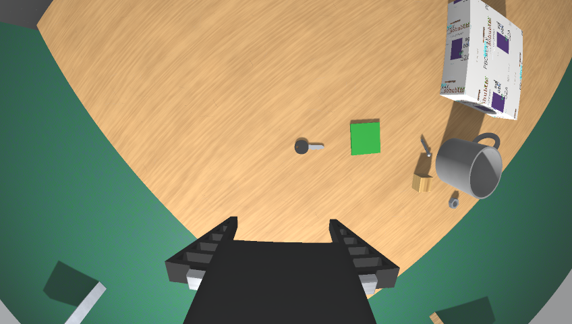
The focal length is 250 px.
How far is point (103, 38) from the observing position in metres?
0.321

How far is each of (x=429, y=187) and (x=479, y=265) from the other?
1982 millimetres

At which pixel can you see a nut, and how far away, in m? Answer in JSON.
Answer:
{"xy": [454, 204], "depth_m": 0.420}

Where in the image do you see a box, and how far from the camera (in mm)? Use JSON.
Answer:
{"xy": [482, 59], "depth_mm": 300}

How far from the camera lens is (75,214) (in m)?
1.267

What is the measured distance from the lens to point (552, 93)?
0.388 meters

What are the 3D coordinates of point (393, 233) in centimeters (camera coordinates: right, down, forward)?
(19.8, 13.2, 42.7)

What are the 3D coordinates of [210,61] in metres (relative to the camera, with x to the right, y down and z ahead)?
(-0.113, -0.149, 0.347)

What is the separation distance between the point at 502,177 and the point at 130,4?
7.141 ft

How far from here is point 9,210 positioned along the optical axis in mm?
1224

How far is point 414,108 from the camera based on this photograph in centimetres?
37.9

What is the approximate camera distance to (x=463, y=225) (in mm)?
1443

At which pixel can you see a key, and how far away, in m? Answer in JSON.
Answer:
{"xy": [305, 147], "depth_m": 0.380}

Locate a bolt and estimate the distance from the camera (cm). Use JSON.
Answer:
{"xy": [425, 148], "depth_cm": 38.9}

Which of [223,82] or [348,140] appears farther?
[348,140]

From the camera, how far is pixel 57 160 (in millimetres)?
1182

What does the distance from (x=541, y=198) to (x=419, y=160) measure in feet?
8.007

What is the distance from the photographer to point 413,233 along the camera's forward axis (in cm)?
43.1

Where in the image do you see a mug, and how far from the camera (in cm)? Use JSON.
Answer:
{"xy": [461, 161], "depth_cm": 33.1}

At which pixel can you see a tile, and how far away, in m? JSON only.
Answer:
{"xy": [365, 138], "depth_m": 0.381}

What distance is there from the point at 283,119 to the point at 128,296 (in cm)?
186.9
